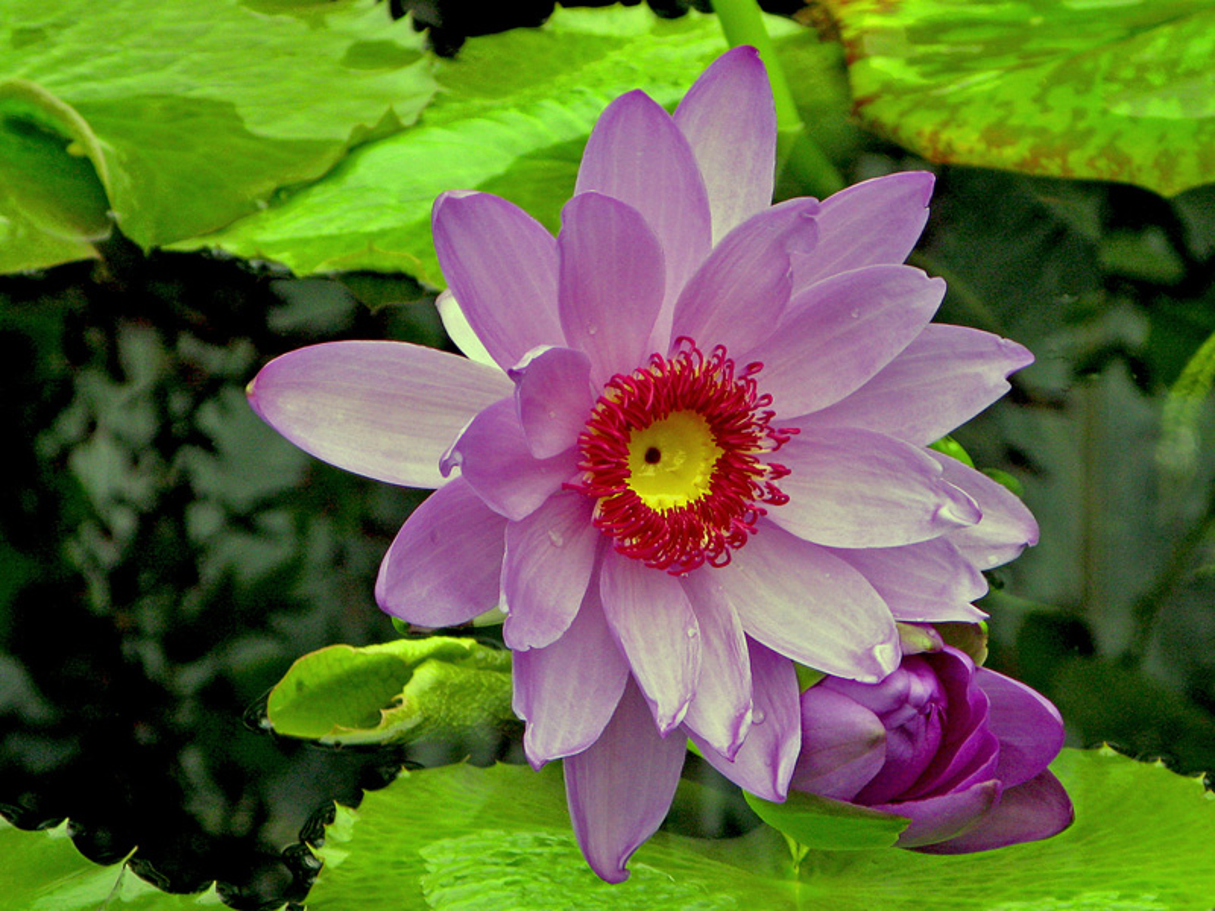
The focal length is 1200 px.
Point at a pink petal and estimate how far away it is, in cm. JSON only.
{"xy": [374, 406], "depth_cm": 22.1}
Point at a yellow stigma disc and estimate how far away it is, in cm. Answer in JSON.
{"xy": [672, 460], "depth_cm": 24.6}
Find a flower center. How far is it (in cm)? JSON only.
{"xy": [681, 460], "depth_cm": 24.6}
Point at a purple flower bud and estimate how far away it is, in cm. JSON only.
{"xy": [939, 752], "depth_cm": 22.7}
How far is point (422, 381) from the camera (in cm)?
22.3
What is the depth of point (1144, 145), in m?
0.321
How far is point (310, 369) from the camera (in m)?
0.218
